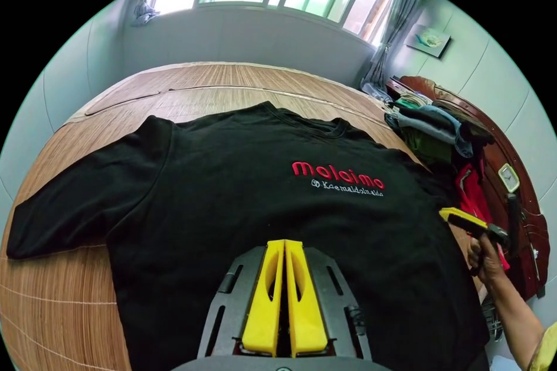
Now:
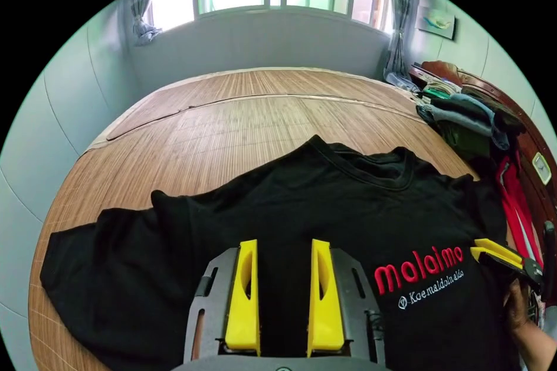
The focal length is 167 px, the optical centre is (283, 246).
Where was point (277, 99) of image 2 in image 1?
[252, 92]
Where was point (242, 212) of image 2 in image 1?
[207, 174]
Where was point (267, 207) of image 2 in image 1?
[230, 172]
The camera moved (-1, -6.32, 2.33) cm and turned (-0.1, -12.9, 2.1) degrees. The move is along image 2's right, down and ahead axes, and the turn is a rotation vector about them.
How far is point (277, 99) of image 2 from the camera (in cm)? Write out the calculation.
Same point in image 1: (252, 92)
Lens distortion: too large to triangulate
Depth by eye ≈ 47.0 cm
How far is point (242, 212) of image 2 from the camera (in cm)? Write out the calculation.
Same point in image 1: (207, 174)
Lens distortion: too large to triangulate
Depth by eye ≈ 24.1 cm
